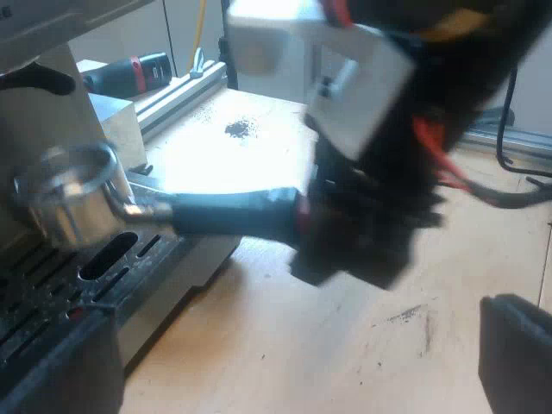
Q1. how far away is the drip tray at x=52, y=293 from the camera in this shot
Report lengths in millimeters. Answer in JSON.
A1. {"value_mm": 363}

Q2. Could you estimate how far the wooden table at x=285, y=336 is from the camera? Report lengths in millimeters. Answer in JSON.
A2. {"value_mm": 404}

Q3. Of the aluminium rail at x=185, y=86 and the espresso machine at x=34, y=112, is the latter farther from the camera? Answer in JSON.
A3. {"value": false}

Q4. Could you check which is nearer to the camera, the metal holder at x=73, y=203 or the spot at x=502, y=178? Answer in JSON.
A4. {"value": "metal holder at x=73, y=203"}

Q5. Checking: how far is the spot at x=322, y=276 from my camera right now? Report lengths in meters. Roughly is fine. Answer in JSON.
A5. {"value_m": 0.27}

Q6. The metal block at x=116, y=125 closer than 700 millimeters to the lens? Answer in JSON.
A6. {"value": true}

